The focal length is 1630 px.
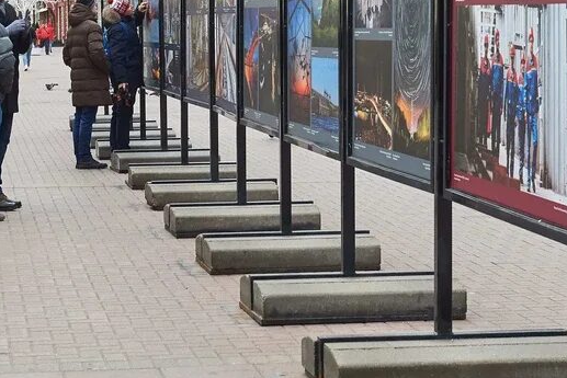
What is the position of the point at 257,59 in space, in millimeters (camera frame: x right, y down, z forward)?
(-167, -819, 10298)

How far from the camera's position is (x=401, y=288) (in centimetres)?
803

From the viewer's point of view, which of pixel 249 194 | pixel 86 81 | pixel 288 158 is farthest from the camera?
pixel 86 81

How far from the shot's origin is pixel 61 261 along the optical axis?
33.9 ft

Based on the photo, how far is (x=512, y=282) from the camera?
373 inches

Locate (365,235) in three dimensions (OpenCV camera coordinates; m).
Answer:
(0.49, 0.28, 9.77)

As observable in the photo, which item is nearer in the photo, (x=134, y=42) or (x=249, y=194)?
(x=249, y=194)

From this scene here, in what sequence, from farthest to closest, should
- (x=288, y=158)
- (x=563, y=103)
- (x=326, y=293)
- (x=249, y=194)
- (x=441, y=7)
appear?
(x=249, y=194) > (x=288, y=158) > (x=326, y=293) > (x=441, y=7) > (x=563, y=103)

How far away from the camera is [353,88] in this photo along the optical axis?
305 inches

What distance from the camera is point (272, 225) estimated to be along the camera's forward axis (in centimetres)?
1089

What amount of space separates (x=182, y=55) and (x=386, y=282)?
19.7ft

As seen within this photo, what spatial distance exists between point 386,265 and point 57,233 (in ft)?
9.02

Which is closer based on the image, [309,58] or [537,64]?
[537,64]

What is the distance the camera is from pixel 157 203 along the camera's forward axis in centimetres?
1298

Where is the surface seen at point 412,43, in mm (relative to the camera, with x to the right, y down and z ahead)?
(537, -605, 6755)

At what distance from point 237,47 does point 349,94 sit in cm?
312

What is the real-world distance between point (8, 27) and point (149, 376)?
6.39 meters

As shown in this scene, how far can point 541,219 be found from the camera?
534 cm

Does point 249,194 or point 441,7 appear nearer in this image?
point 441,7

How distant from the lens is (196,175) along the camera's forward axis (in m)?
14.1

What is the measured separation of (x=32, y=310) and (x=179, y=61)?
5.89 meters

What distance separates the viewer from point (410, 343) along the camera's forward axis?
21.6 feet

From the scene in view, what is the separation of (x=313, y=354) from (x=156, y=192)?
251 inches
